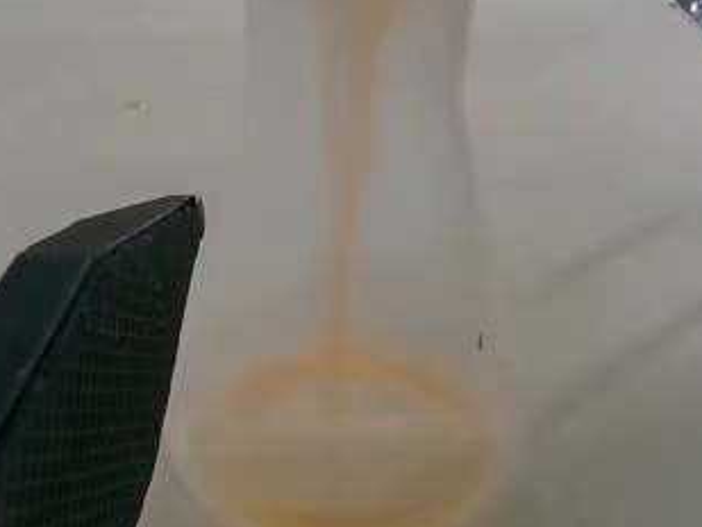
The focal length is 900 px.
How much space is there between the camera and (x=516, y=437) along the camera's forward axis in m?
0.236

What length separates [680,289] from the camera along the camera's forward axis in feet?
0.994

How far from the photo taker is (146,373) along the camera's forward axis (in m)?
0.085

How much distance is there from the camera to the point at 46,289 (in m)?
0.073

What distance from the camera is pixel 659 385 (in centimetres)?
25.7

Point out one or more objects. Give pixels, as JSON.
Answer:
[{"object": "bottle", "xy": [357, 198]}]

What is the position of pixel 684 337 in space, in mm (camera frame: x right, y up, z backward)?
(106, -23, -278)

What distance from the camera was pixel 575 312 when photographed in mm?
289

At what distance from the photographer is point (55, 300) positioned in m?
0.071

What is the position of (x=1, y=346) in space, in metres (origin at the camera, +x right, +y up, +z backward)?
(-0.025, -0.006, -0.067)

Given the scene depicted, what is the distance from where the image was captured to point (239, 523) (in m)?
0.207
